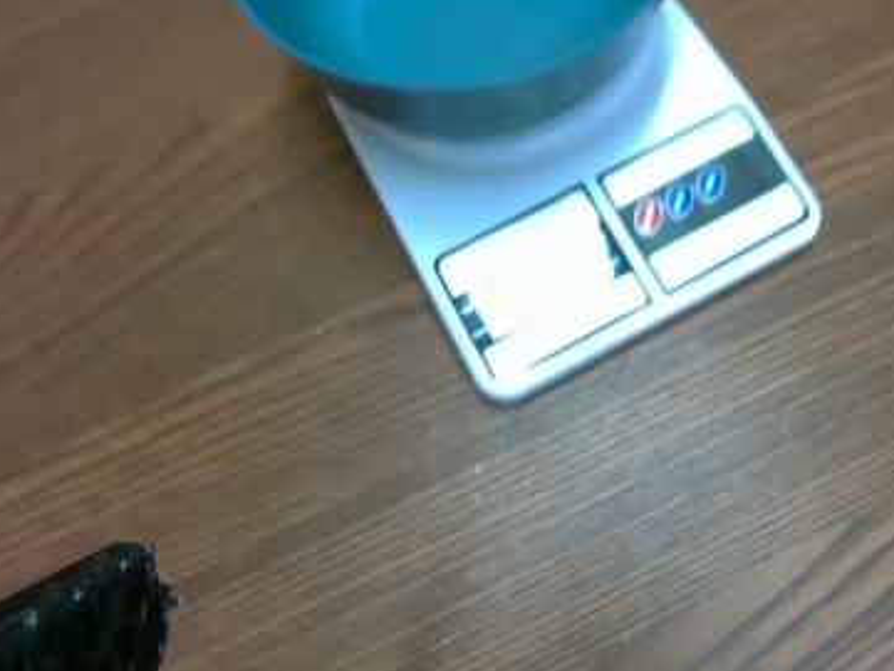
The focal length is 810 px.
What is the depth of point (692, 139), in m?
0.326
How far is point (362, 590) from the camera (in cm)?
29.4
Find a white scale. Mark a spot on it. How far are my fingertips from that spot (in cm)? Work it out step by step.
Where the fingertips would meet: at (550, 590), depth ≈ 9.5 cm
White scale: at (595, 219), depth ≈ 31.8 cm
Forward = object depth - fingertip depth = 31.8 - 9.5 = 22.3 cm
Right of the fingertips ≈ 1.6 cm
Down from the fingertips ≈ -6.8 cm
Straight-line distance = sqrt(forward^2 + right^2 + down^2) = sqrt(22.3^2 + 1.6^2 + (-6.8)^2) = 23.4 cm
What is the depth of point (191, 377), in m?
0.326
